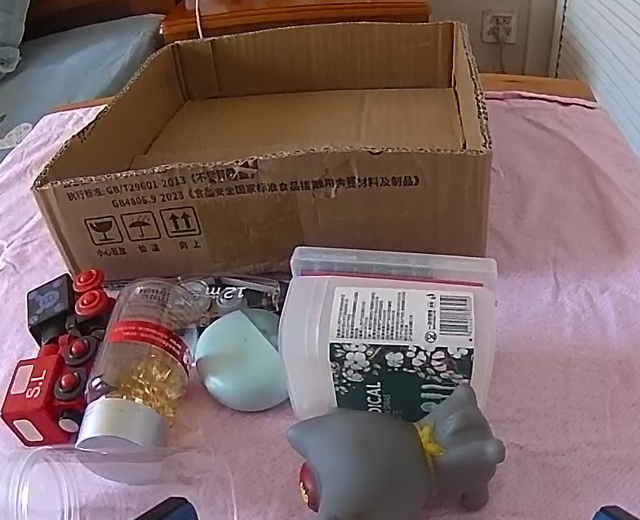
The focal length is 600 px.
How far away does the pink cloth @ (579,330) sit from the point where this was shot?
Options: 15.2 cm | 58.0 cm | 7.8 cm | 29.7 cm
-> 29.7 cm
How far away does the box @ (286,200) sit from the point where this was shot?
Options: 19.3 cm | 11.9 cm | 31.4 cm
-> 31.4 cm
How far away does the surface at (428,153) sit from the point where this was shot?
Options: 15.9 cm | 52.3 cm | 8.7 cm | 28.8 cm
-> 28.8 cm
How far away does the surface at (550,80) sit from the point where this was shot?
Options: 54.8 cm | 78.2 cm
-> 54.8 cm
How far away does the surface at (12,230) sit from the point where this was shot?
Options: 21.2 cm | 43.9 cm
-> 43.9 cm
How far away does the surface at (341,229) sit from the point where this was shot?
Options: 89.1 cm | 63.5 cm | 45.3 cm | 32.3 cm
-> 32.3 cm
